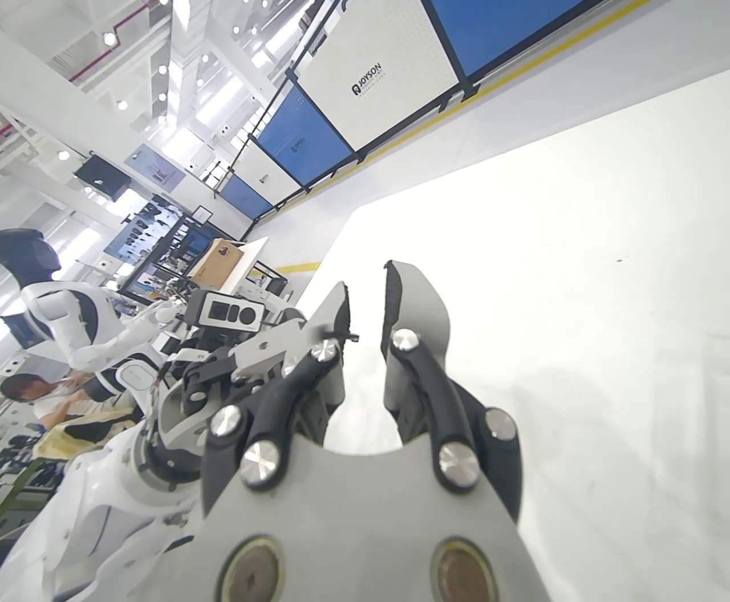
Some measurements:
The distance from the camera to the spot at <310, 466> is 0.06 m.
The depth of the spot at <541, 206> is 0.31 m.
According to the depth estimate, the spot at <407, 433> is 0.09 m from the camera.
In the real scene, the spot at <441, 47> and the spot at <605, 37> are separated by 1.05 m, point to point.
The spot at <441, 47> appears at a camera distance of 1.95 m.
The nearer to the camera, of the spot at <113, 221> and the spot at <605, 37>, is the spot at <605, 37>.
